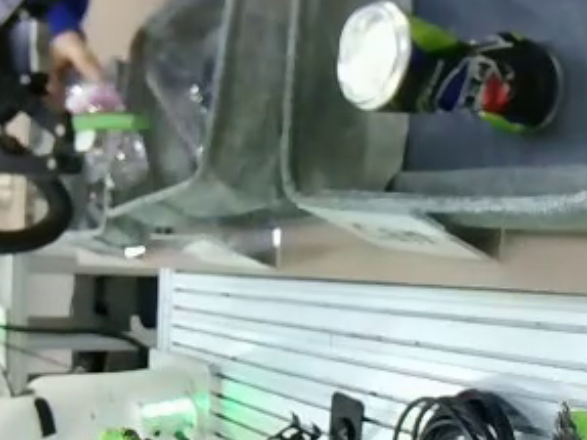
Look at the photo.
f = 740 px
Query: distance camera the spot at [228, 144]
Give it in inches.
Result: 22.5
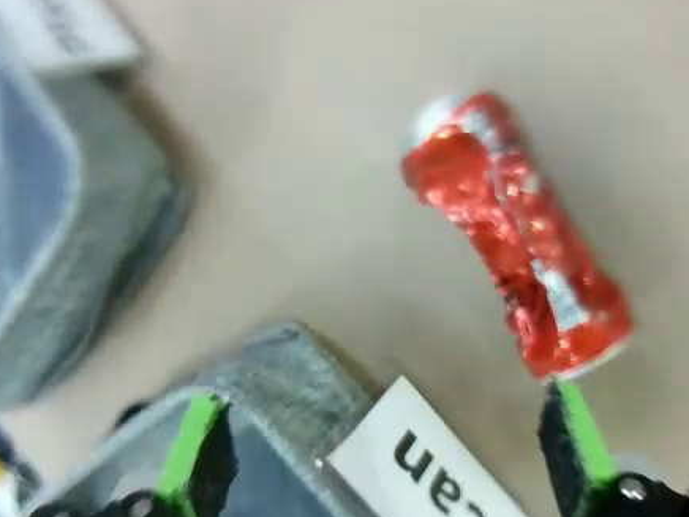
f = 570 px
Query: distance camera the spot at [386, 468]
Give it in inches.
Result: 9.7
